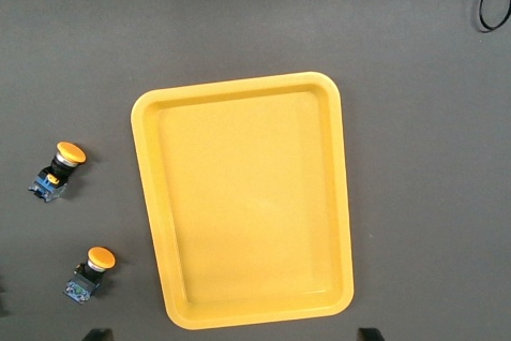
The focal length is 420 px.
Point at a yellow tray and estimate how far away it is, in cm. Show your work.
Pixel: (241, 158)
Endpoints: (232, 81), (259, 322)
Size in pixels = √((259 - 232)² + (322 - 81)²) = 243 px
Physical size ≈ 33.2 cm
Distance = focal length · physical size / size in pixels = 420 · 33.2 / 243 = 57.4 cm
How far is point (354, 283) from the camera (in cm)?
60.7
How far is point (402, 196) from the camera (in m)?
0.578
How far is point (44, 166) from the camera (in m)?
0.572
